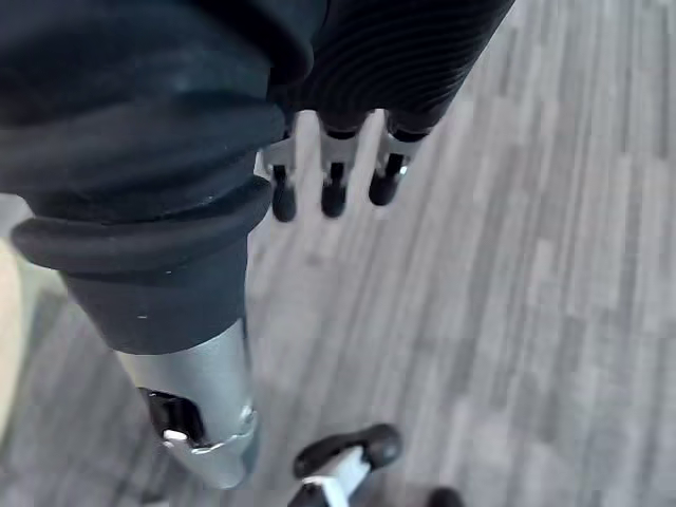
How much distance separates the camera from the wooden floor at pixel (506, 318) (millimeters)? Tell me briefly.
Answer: Roughly 578 millimeters.
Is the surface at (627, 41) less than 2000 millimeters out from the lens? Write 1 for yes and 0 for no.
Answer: 1
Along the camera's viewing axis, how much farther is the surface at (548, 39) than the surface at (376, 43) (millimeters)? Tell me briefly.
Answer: Close to 673 millimeters.
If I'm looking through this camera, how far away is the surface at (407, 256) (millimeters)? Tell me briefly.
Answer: About 645 millimeters.
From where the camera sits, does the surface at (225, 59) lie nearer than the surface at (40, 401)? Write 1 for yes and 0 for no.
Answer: 1
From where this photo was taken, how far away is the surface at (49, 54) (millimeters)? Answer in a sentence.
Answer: Its depth is about 80 millimeters.
